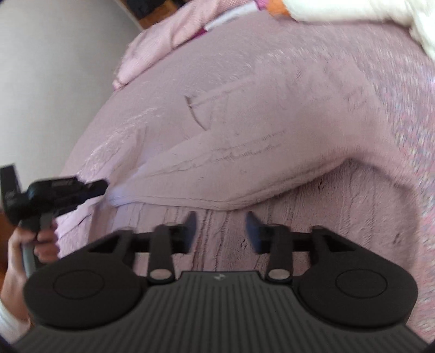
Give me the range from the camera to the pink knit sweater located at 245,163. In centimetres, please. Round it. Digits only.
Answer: 22
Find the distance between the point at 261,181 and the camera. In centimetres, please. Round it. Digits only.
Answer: 19
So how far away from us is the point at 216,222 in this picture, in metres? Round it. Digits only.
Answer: 0.21
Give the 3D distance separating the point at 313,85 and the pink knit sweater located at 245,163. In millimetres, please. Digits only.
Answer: 141
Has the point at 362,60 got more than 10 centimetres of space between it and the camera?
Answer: yes
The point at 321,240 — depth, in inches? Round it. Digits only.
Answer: 3
